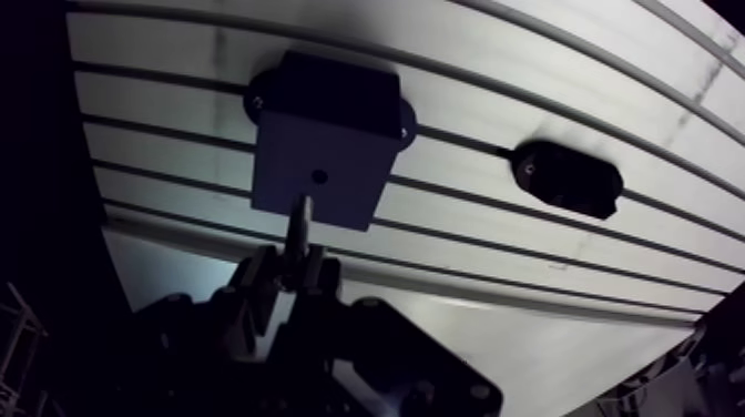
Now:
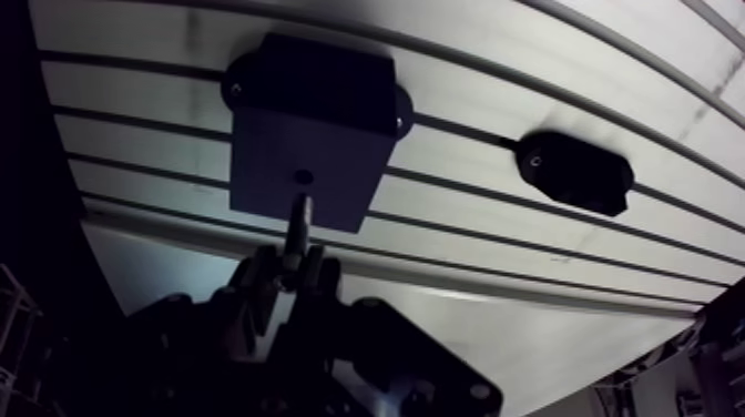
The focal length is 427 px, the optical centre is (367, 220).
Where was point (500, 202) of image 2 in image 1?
[499, 210]
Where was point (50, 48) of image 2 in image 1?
[84, 59]
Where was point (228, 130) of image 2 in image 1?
[253, 141]
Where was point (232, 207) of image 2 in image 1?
[253, 206]
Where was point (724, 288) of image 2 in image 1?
[722, 297]
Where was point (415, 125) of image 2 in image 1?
[418, 136]
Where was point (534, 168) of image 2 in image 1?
[529, 175]
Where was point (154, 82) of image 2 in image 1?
[181, 94]
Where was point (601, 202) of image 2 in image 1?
[591, 204]
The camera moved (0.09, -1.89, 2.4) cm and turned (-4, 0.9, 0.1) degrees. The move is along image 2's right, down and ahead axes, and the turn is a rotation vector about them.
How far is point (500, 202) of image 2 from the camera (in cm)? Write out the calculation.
Match in image 1: (499, 210)
Lens distortion: small
With the camera's turn undone = (499, 210) rotated by (4, -0.9, -0.1) degrees = (492, 180)
Shift in y = 180 - 202 = -22 px
Pixels from centre = 180 - 220 = -40 px
Depth = (focal length × move down - pixels from centre × move ahead) / shift = (427 × (-1.89) - (-40) × 2.4) / (-22) = (-807.03 - (-96)) / (-22) = -711.03 / (-22) = 32.3 cm
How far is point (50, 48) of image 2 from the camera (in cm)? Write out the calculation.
Match in image 1: (84, 59)
Lens distortion: too large to triangulate
Depth by eye ≈ 21.0 cm
